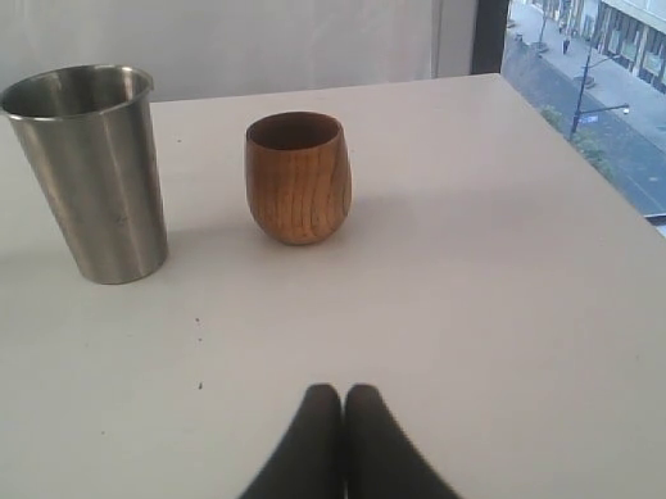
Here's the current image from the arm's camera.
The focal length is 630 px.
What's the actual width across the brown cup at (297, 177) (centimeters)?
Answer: 8
